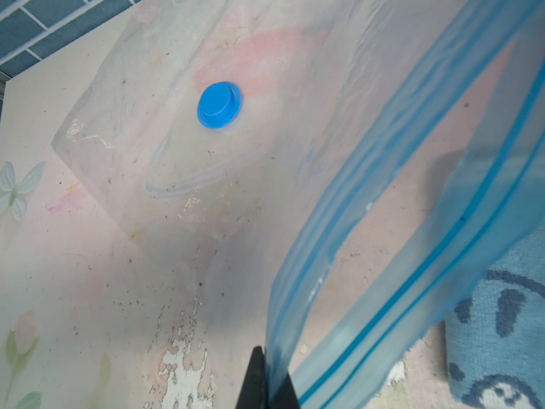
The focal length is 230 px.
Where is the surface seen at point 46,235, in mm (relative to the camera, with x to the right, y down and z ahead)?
(-294, 38, 287)

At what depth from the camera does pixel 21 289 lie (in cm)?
27.8

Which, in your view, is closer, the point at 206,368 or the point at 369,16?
the point at 206,368

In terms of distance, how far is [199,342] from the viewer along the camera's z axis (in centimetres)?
20.0

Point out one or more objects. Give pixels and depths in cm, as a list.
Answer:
- towel [530,336]: 12.2 cm
- vacuum bag [159,149]: 26.6 cm

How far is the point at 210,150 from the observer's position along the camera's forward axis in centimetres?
24.6

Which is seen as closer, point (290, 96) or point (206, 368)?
point (206, 368)

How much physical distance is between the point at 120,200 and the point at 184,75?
0.521 ft

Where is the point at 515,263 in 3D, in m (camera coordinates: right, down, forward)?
(0.139, 0.032, 0.134)

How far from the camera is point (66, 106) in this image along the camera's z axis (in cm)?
33.8

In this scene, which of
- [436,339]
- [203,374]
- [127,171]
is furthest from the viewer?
[127,171]

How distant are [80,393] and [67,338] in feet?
0.184

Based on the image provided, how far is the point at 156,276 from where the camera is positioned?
0.228 m

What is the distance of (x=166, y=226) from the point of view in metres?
0.239

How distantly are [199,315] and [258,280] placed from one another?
0.213 feet

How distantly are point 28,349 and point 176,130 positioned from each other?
297 millimetres

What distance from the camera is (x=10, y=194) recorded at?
1.078 ft

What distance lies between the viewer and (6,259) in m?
0.297
